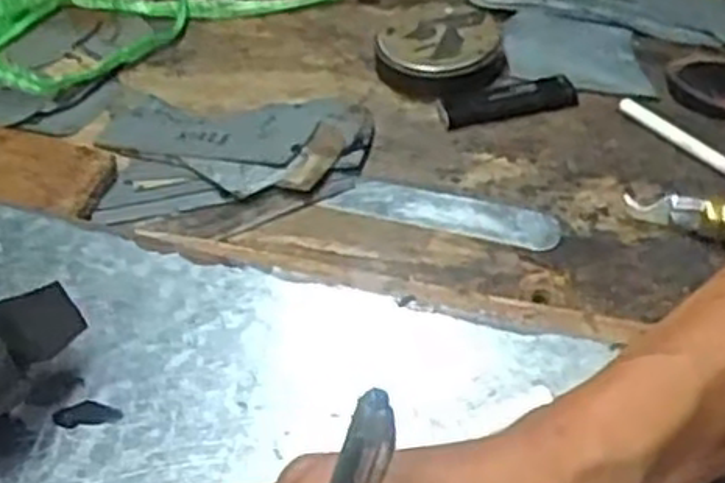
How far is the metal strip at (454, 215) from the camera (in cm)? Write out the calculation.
Edges: (342, 191), (562, 237)
Actual size ≈ 11.9 cm
Size in the image = √((562 − 342)² + (237 − 191)²) = 225 px
Focal length ≈ 960 px
Distance from the camera = focal length × actual size ÷ size in the image = 960 × 11.9 ÷ 225 = 50.8 cm
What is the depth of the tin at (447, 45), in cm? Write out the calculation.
Edges: (374, 51), (504, 51)
Actual size ≈ 8.1 cm
Size in the image = 504 − 374 = 130 px
Distance from the camera = focal length × actual size ÷ size in the image = 960 × 8.1 ÷ 130 = 59.8 cm
